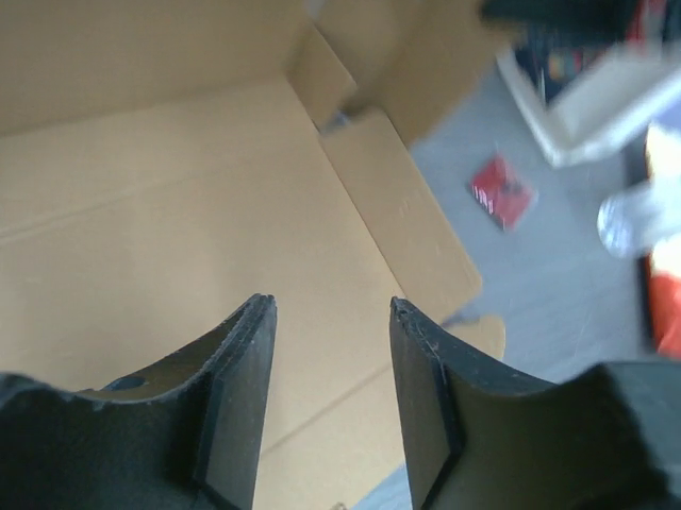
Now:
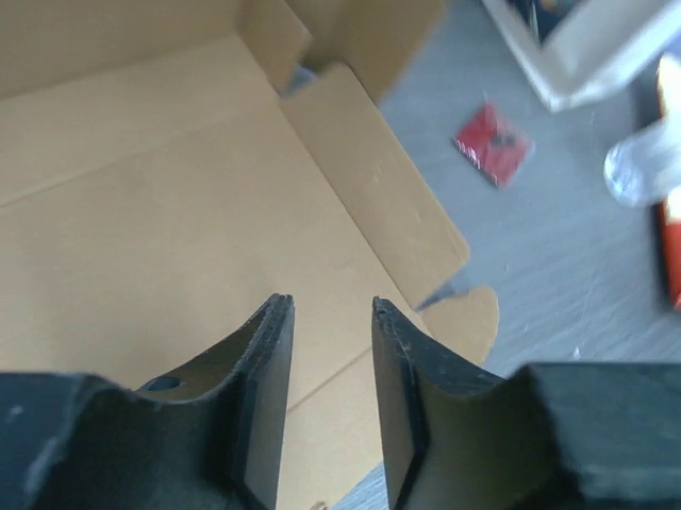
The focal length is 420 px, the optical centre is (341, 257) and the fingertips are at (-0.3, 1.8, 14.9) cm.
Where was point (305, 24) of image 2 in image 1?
[350, 72]
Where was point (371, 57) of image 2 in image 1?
[409, 109]
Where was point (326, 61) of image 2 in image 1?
[365, 106]
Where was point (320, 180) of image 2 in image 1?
[351, 210]
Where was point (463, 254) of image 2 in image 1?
[476, 285]
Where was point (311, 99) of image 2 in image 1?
[348, 138]
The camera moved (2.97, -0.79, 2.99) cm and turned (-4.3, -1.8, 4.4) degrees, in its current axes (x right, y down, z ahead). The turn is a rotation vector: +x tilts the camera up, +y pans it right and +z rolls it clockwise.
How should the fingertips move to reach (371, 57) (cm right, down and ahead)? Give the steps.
In image 1: (409, 109)
Lens distortion: small
Without the rotation = (409, 109) rotated by (4.3, 1.8, -4.4) degrees = (412, 66)
Parallax in x = 412 - 371 = 41 px
Pixels from centre = 412 - 341 = 71 px
Depth = (focal length * move right - pixels from centre * move ahead) / parallax = (420 * 2.97 - 71 * 2.99) / 41 = (1247.4 - 212.29) / 41 = 1035.11 / 41 = 25.2 cm
Right of the camera: about 1.8 cm
Down from the camera: about -12.2 cm
Offset = (right, down, depth) - fingertips = (1.8, -12.2, 25.2) - (-0.3, 1.8, 14.9) = (2.1, -14.0, 10.3) cm
Would the fingertips close on that exact spot? no
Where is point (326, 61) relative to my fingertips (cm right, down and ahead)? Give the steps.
In image 1: (365, 106)
Lens distortion: small
Without the rotation = (365, 106) rotated by (4.3, 1.8, -4.4) degrees = (366, 67)
Parallax in x = 366 - 326 = 40 px
Pixels from centre = 366 - 341 = 25 px
Depth = (focal length * move right - pixels from centre * move ahead) / parallax = (420 * 2.97 - 25 * 2.99) / 40 = (1247.4 - 74.75) / 40 = 1172.65 / 40 = 29.3 cm
Right of the camera = (x - centre x) * depth / focal length = (326 - 341) * 29.3 / 420 = -1.0 cm
Down from the camera = (y - centre y) * depth / focal length = (61 - 257) * 29.3 / 420 = -13.7 cm
Offset = (right, down, depth) - fingertips = (-1.0, -13.7, 29.3) - (-0.3, 1.8, 14.9) = (-0.7, -15.5, 14.4) cm
Would the fingertips close on that exact spot? no
